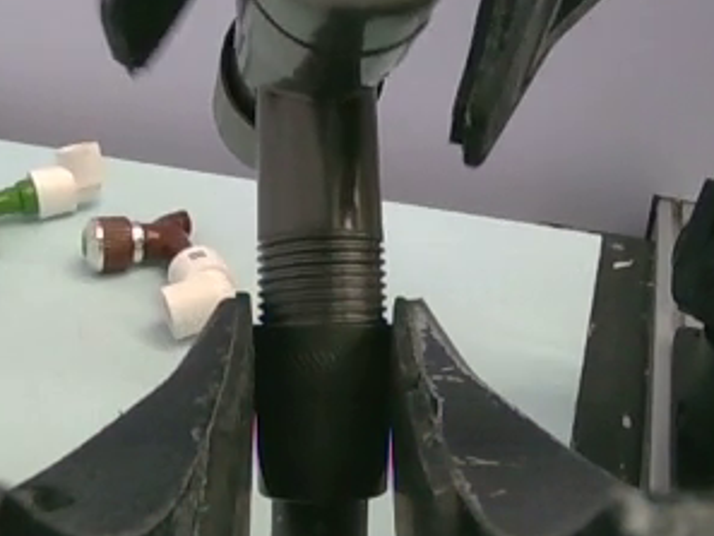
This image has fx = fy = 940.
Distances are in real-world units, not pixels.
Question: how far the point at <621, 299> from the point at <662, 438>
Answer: Approx. 16.3 centimeters

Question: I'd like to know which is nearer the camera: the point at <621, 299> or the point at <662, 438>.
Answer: The point at <662, 438>

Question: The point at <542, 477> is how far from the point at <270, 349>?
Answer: Approx. 4.5 centimeters

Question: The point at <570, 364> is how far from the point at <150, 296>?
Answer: Approx. 27.5 centimeters

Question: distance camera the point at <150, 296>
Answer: Approx. 62.7 centimeters

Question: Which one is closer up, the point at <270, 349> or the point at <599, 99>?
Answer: The point at <270, 349>

